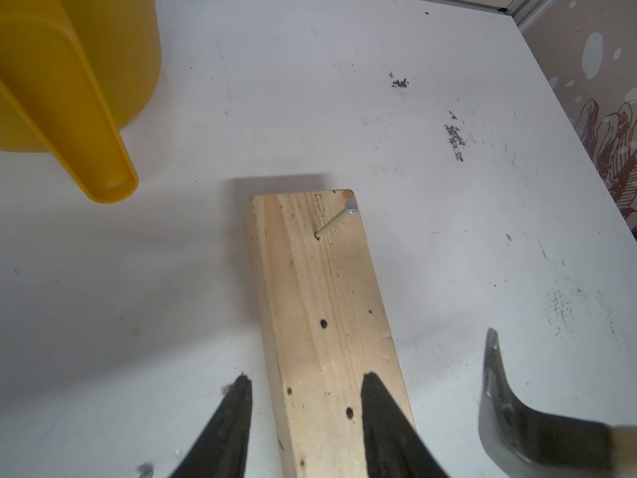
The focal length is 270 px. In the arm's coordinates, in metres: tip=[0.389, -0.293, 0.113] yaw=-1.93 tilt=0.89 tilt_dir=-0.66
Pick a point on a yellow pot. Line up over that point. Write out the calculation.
Yellow pot: pixel (29, 74)
Spot straight below the gripper: (254, 366)
Offset right in the image ≈ -0.102 m
Offset up in the image ≈ 0.092 m
Image right, in the arm's axes = (cos(yaw), sin(yaw)) = (cos(-1.93), sin(-1.93)) = (-0.352, -0.936)
Image up, in the arm's axes = (-sin(yaw), cos(yaw)) = (0.936, -0.352)
Move = offset right × image right + offset up × image up = -0.102 × (-0.352, -0.936) + 0.092 × (0.936, -0.352) = (0.122, 0.063) m
Target = tip + move = (0.389, -0.293) + (0.122, 0.063) = (0.511, -0.230) m
Distance to move = √(0.122² + 0.063²) = 0.137 m
Lined up before moving (within 0.02 m)? 0.137 ≥ 0.02, so no
